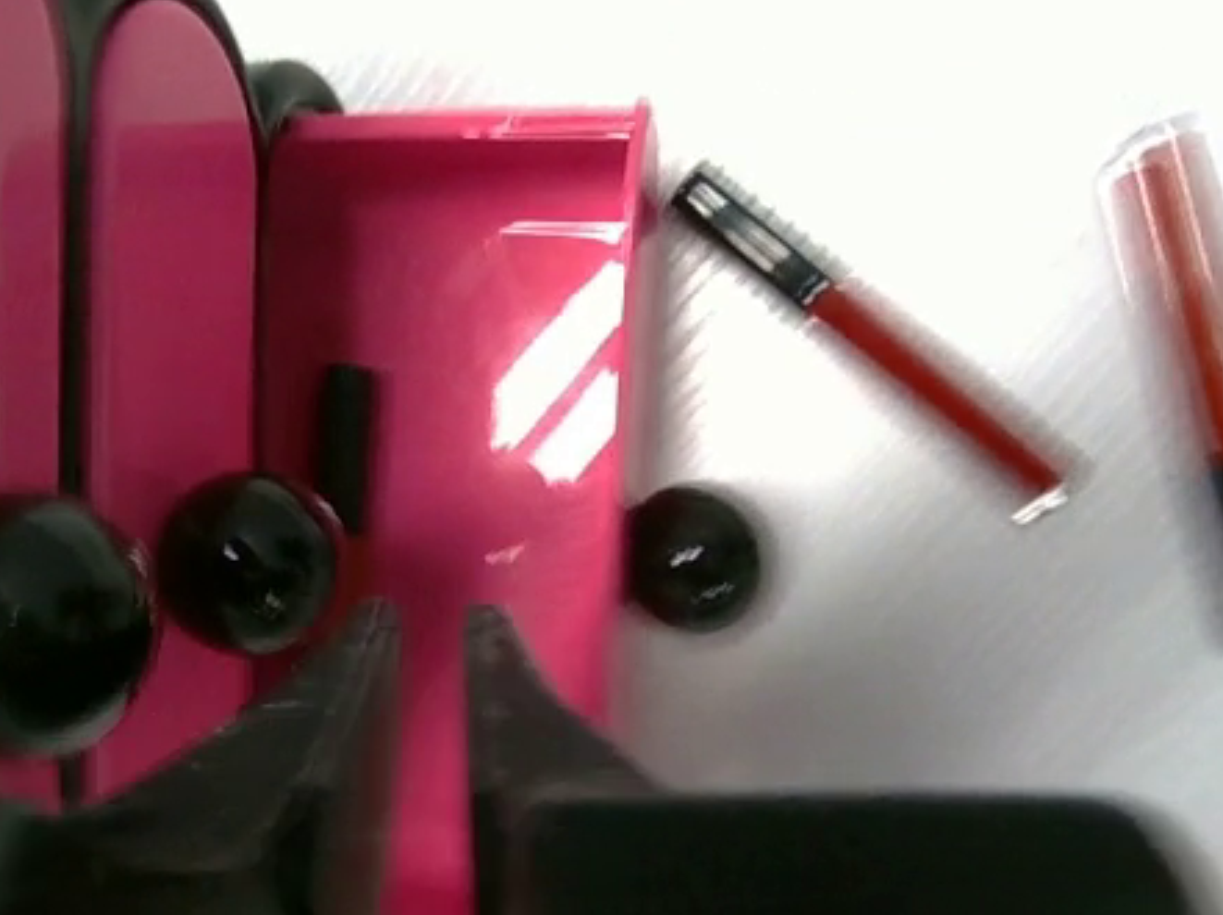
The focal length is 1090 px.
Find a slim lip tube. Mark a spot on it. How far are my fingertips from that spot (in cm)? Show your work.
Where the fingertips would meet: pixel (431, 626), depth: about 14.9 cm
Slim lip tube: pixel (703, 201), depth: about 24.4 cm
Ahead = object depth - fingertip depth = 24.4 - 14.9 = 9.5 cm
Right of the fingertips: about 5.7 cm
Down from the fingertips: about -8.5 cm
Total distance = sqrt(ahead^2 + right^2 + down^2) = sqrt(9.5^2 + 5.7^2 + (-8.5)^2) = 14.0 cm
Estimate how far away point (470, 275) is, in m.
0.247
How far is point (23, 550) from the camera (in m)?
0.114
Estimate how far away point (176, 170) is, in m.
0.170
